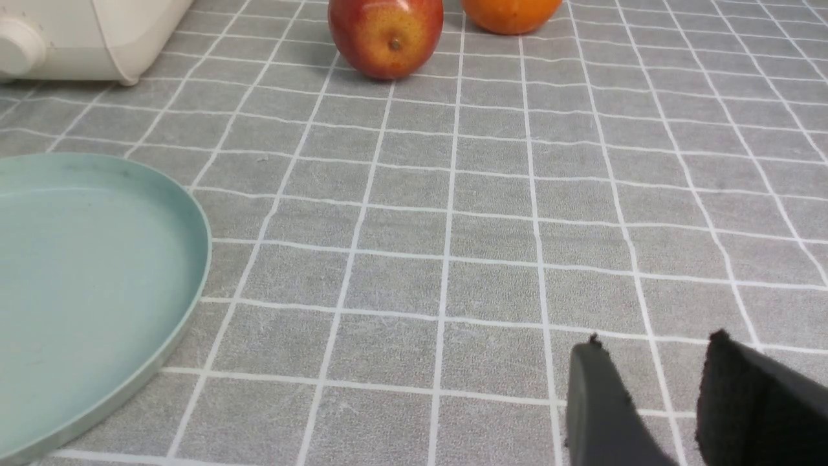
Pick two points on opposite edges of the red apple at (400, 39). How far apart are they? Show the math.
Physical span ≈ 7.4 cm
Edge pixels: (333, 39), (438, 39)
Span in pixels = 438 − 333 = 105 px
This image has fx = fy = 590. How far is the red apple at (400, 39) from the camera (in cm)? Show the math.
Depth = focal length × physical span / span in pixels = 590 × 7.4 / 105 = 41.6 cm
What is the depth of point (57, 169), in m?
0.316
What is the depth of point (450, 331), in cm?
26.8
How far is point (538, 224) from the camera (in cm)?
32.5
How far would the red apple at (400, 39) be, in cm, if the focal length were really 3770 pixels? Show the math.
Depth = focal length × physical span / span in pixels = 3770 × 7.4 / 105 = 265.7 cm
